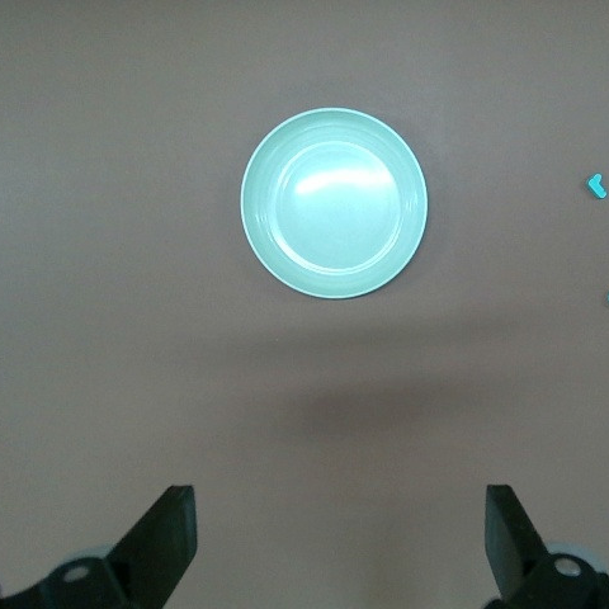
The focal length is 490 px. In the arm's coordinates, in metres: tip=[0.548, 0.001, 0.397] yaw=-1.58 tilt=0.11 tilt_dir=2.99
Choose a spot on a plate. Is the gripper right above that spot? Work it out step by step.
Plate: pixel (334, 184)
Where the gripper would land: (369, 295)
Error right in the picture ≈ -0.035 m
Error up in the picture ≈ 0.124 m
Picture right, in the arm's axes = (cos(yaw), sin(yaw)) = (cos(-1.58), sin(-1.58)) = (-0.009, -1.000)
Picture up, in the arm's axes = (-sin(yaw), cos(yaw)) = (1.000, -0.009)
Move = error right · picture right + error up · picture up = -0.035 · (-0.009, -1.000) + 0.124 · (1.000, -0.009) = (0.124, 0.034) m
Target = tip + move = (0.548, 0.001) + (0.124, 0.034) = (0.672, 0.035) m
Length of the move = √(0.124² + 0.034²) = 0.129 m
Lined up (within 0.02 m)? 0.129 ≥ 0.02, so no
